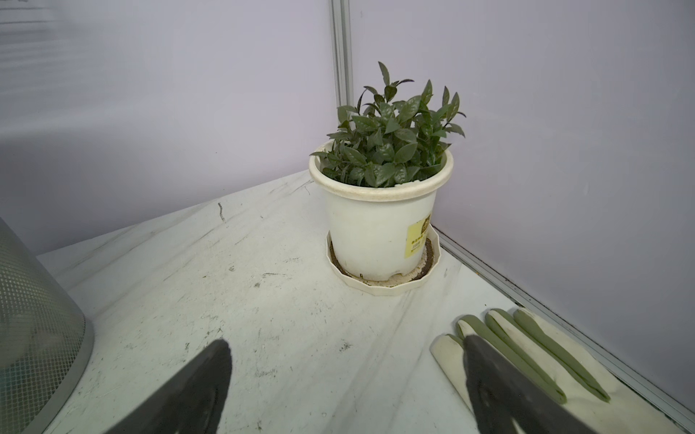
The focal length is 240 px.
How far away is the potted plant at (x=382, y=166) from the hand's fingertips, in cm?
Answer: approximately 16.3 cm
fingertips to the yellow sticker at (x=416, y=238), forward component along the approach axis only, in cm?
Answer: approximately 18.3 cm
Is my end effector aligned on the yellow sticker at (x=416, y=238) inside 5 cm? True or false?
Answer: false
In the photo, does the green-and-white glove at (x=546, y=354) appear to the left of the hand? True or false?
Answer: false
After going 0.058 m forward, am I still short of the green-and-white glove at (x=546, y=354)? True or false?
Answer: true
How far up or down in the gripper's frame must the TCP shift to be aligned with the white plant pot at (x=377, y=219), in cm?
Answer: 3.4 cm down
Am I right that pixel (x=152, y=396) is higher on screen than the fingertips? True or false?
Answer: false
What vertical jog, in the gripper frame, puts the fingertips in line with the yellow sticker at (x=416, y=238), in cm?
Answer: 7.2 cm down
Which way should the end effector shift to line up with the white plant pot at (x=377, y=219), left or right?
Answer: right
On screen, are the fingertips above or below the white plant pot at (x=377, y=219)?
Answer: below
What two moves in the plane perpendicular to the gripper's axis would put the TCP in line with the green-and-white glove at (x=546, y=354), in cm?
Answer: 19.2 cm right and 12.8 cm down
